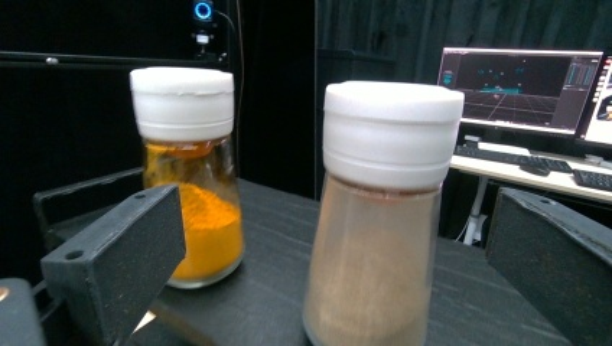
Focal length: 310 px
The depth of pixel x=277, y=110 is 1.33m.
With pixel x=481, y=309 set to zero depth, pixel x=546, y=157 sits at 1.13m.
Pixel x=544, y=68 is at a depth of 1.28m.
The camera sees pixel x=108, y=147 at a depth of 1.01m.
